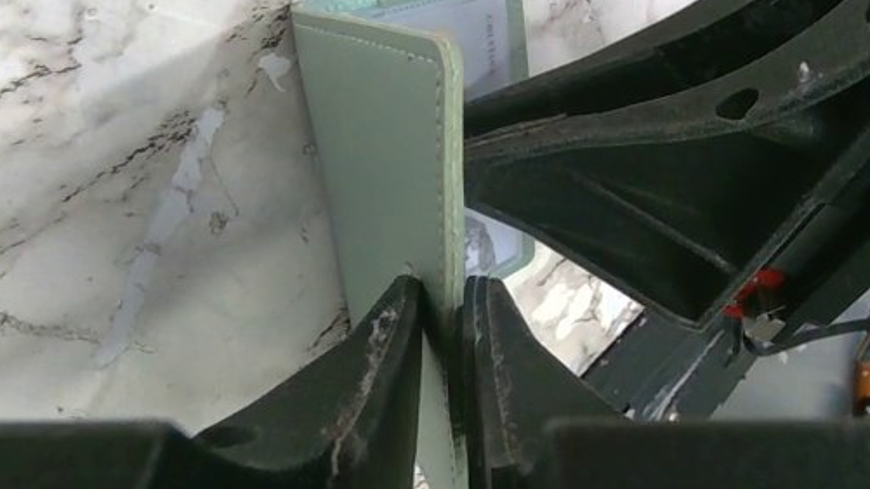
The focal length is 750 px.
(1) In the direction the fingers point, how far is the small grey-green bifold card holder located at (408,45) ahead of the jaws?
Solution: 1.4 centimetres
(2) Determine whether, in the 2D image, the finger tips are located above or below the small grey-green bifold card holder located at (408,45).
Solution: below
